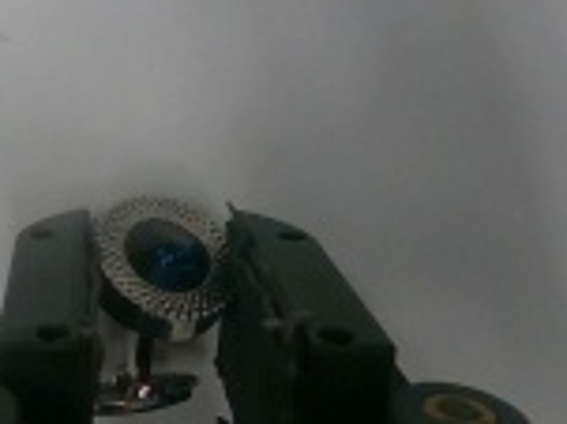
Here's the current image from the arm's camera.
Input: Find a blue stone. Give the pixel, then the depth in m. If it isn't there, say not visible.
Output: (x=167, y=257), 0.088 m
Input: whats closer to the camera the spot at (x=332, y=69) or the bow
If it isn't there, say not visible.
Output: not visible
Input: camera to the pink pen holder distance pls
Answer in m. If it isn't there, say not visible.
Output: not visible
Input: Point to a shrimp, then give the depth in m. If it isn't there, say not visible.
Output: not visible
